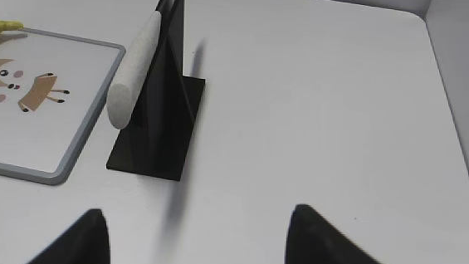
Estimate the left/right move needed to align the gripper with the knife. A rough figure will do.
left: 47 mm
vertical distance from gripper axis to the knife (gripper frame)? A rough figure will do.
up: 2 mm
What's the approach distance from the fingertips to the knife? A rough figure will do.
185 mm
